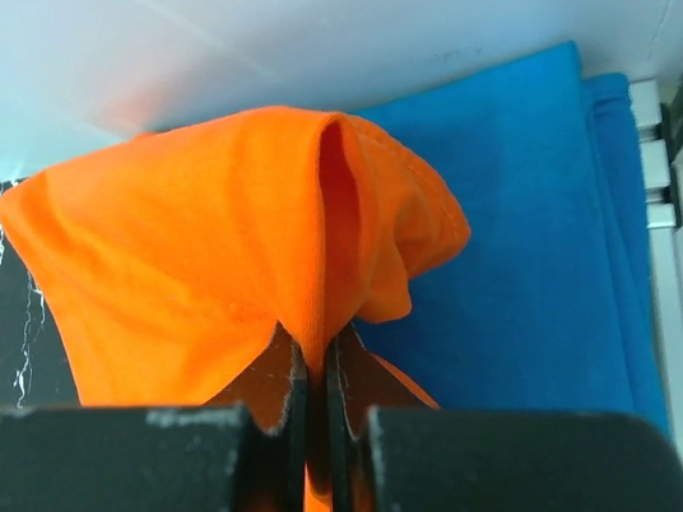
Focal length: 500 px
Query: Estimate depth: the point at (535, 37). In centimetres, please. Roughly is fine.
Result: About 20 cm.
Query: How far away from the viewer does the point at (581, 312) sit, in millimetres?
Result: About 189 mm.
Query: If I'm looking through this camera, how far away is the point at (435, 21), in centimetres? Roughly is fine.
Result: About 19 cm.
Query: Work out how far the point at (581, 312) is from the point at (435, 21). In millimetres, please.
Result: About 123 mm.
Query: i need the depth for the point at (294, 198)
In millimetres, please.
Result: About 118 mm.
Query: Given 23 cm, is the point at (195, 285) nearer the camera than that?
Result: Yes.
